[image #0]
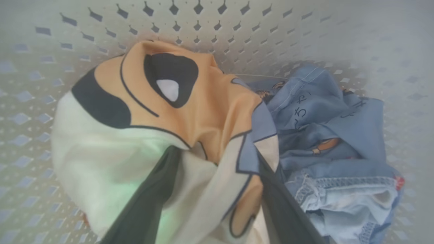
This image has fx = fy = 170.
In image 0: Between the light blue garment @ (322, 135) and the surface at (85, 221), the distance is 21.9 centimeters.
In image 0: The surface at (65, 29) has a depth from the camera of 8.9 centimeters.
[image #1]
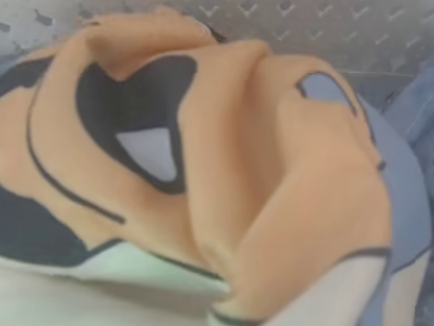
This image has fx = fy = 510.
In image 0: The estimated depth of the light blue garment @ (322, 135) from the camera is 13.5 centimeters.
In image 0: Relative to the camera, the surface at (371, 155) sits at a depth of 12.5 centimeters.
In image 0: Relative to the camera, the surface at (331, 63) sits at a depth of 15.3 centimeters.
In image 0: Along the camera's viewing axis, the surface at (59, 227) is 12.0 centimeters out.
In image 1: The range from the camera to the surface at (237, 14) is 19.8 centimeters.
